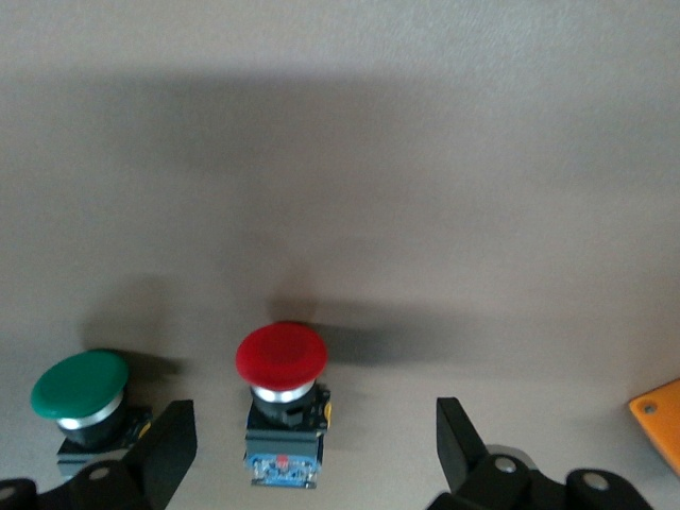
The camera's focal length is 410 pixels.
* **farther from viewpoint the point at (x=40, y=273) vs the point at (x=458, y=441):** The point at (x=40, y=273).
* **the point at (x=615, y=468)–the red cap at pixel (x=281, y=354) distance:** 19.9 cm.
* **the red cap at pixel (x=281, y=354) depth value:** 17.5 cm.
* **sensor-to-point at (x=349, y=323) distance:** 19.1 cm.
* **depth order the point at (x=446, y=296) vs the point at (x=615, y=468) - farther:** The point at (x=615, y=468).
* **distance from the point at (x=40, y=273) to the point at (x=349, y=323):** 14.1 cm.
